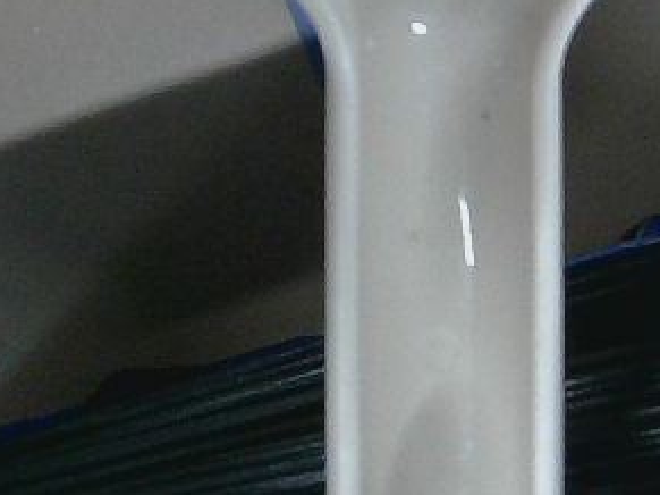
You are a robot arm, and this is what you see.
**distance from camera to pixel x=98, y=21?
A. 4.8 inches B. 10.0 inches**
B

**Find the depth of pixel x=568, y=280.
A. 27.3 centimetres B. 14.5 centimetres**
A

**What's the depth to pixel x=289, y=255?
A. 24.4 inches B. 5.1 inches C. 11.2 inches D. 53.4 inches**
C

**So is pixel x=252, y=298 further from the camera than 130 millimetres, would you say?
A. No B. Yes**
B

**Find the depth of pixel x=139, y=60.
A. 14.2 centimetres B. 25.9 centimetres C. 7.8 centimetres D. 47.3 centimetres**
B

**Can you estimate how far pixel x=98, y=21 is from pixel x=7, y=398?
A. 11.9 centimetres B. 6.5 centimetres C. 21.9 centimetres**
A

